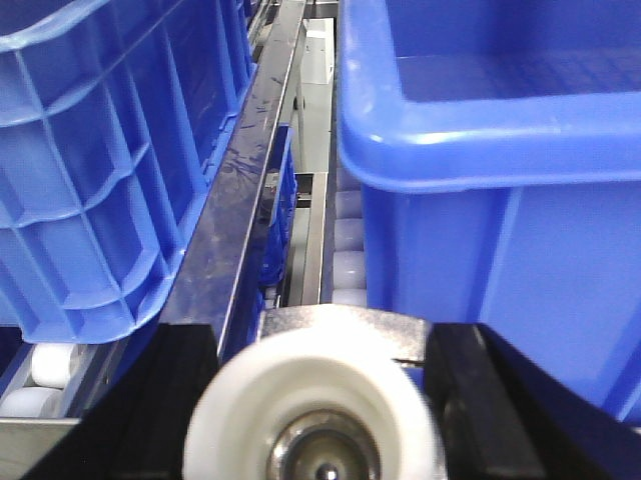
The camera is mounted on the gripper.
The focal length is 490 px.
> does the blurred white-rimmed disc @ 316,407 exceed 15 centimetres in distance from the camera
nope
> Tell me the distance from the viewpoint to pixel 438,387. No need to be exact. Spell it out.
ten centimetres
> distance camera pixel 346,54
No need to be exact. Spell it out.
seventeen centimetres
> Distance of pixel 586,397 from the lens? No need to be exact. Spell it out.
twenty-three centimetres
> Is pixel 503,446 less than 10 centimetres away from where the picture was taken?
yep
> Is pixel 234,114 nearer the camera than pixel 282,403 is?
nope
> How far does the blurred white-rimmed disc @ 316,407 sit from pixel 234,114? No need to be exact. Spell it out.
forty centimetres
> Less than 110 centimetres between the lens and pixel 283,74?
yep
